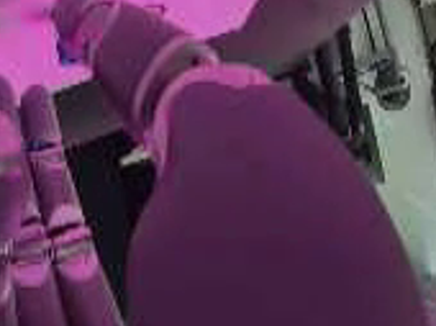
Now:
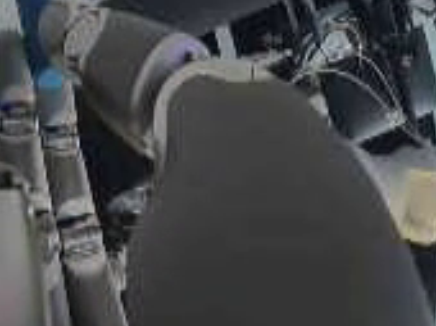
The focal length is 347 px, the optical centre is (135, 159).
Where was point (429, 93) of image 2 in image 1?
[375, 172]
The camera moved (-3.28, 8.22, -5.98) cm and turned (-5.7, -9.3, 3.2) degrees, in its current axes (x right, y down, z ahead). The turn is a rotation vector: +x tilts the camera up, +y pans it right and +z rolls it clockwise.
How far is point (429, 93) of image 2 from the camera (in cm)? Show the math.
Match in image 1: (375, 172)
Lens distortion: too large to triangulate
Depth: about 106.7 cm
